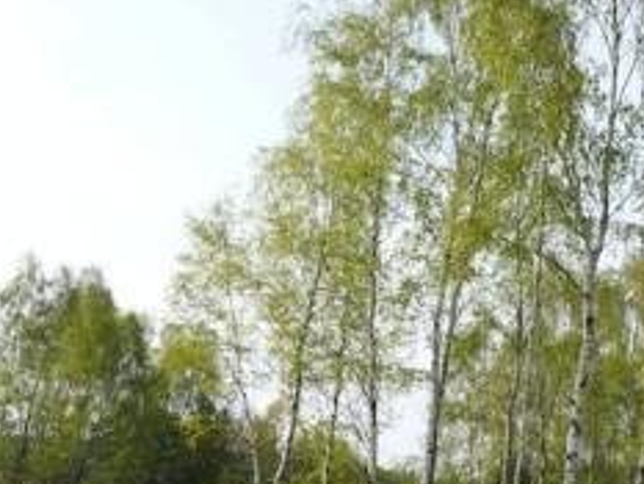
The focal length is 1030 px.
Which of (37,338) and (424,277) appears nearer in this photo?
(424,277)

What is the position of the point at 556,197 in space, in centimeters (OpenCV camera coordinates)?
(620, -116, 2663)

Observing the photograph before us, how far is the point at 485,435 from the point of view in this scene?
58253 millimetres

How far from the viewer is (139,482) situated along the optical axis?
70.8 meters

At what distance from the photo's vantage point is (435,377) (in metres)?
27.4

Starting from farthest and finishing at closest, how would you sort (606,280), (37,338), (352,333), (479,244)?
(37,338), (606,280), (352,333), (479,244)

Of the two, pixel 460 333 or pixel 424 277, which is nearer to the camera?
pixel 424 277

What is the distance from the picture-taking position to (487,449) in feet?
193

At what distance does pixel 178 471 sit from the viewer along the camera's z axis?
7137 centimetres

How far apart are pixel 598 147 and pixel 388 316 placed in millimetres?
8425

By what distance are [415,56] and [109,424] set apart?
46.3m

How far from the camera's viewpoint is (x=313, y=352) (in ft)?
108

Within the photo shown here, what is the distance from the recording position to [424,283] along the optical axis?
29.6 m

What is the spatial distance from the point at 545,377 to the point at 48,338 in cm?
3491

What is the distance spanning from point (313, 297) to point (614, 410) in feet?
86.4

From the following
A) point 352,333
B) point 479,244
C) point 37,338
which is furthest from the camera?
point 37,338

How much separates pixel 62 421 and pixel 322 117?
4319 cm

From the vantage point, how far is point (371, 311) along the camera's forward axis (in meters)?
30.3

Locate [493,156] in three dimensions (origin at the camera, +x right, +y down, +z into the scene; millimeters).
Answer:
(4778, -2385, 28333)

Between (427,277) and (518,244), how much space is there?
3.05 m

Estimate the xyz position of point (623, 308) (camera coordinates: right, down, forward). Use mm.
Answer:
(13994, 3142, 46607)

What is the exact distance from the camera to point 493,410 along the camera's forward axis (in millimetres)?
54220

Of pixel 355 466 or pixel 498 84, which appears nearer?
pixel 498 84
